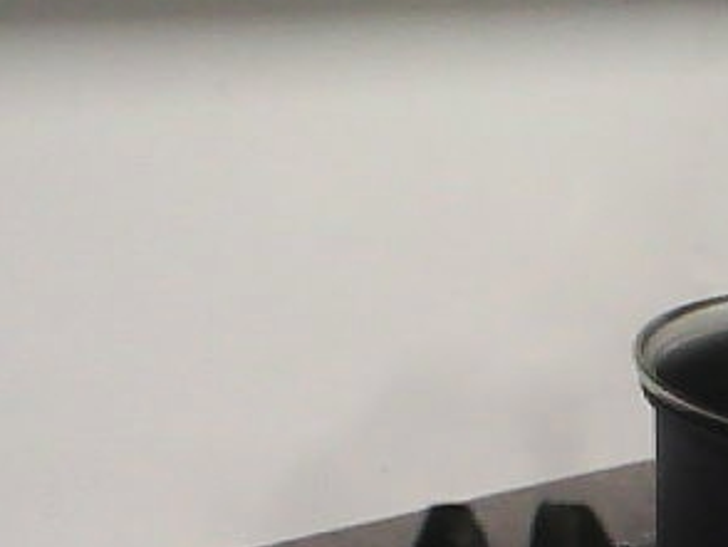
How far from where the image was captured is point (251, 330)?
1.914 feet

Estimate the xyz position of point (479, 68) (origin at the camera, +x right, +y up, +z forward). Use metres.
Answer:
(0.056, 0.100, 0.587)

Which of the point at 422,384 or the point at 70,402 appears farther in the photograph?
the point at 422,384

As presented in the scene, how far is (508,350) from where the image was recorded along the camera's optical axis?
63.1 centimetres

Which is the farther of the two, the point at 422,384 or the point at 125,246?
the point at 422,384

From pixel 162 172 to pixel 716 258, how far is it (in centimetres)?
30.5

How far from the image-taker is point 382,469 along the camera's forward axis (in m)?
0.624

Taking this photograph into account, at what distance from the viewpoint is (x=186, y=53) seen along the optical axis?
54.4 cm

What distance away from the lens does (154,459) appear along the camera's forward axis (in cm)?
58.5

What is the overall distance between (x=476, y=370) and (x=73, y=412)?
0.641 ft

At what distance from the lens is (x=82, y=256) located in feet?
1.808

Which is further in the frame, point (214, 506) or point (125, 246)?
point (214, 506)

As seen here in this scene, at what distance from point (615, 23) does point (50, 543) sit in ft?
1.197

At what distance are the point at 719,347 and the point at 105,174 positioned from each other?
0.922ft

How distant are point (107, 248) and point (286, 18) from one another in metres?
0.128

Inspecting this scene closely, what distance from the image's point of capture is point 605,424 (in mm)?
662

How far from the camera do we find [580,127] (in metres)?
0.613

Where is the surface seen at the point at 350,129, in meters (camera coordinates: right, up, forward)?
(-0.006, 0.067, 0.574)

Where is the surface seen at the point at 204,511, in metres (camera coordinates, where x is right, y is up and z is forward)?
(-0.075, -0.113, 0.598)

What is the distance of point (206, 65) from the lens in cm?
54.8

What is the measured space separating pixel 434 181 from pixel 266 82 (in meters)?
0.095
